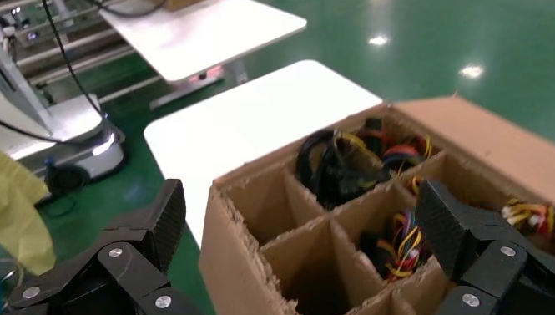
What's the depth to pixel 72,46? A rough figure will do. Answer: 81 inches
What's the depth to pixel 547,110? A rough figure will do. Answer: 64 inches
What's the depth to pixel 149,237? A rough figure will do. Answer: 4 inches
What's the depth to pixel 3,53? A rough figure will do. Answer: 61 inches
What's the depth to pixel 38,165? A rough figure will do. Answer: 64 inches
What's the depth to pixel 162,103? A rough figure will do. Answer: 88 inches
